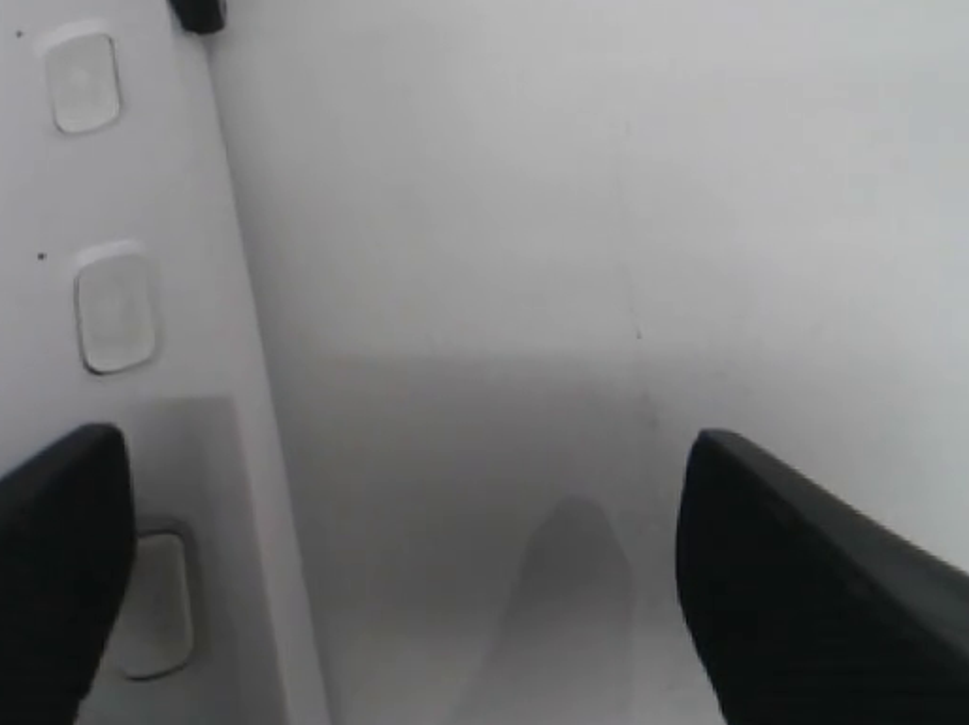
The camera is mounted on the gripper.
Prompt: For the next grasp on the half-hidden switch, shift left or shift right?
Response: Left

